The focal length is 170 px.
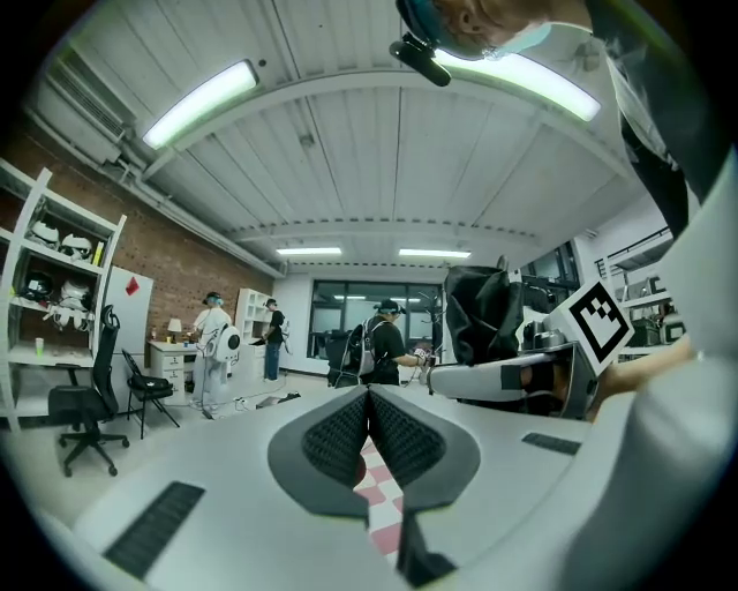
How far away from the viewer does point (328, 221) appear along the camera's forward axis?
2.717m

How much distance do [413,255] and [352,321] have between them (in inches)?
89.84

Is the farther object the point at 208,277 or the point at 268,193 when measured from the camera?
the point at 208,277

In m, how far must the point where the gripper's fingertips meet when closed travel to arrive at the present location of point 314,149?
2.143

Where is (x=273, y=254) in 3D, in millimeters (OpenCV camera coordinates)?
(-2421, -1080, 4034)

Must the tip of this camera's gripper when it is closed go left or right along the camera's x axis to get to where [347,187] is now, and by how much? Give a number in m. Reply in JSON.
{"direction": "left", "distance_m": 0.285}

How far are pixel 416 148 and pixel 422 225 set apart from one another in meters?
1.309

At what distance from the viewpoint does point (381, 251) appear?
12.294 ft

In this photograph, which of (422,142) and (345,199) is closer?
(422,142)

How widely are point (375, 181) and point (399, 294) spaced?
3.147 m

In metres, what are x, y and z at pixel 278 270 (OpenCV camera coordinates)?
(-2.577, -0.749, 4.586)

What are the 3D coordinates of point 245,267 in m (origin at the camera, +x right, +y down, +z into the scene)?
(-2.900, -0.698, 3.538)

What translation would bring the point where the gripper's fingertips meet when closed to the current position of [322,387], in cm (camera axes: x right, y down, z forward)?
(-103.0, 190.3, 335.8)

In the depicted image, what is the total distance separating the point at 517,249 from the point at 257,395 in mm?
5738

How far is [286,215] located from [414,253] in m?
2.223

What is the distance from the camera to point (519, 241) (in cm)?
245.8

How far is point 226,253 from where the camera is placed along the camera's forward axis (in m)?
2.941

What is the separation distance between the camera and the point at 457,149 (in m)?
1.325

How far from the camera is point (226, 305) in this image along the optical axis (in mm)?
3012

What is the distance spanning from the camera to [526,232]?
7.860 ft

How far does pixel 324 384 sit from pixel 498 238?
453.1cm

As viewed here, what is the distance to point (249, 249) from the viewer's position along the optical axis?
3.709 metres

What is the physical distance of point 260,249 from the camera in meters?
3.746

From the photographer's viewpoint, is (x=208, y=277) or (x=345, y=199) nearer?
(x=345, y=199)

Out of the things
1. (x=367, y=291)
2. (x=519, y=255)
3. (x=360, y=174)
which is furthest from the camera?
(x=367, y=291)

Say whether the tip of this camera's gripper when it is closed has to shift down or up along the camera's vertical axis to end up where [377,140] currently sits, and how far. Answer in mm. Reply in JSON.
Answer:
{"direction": "up", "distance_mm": 1563}

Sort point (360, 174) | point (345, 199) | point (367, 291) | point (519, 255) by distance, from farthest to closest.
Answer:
point (367, 291) > point (519, 255) > point (345, 199) > point (360, 174)
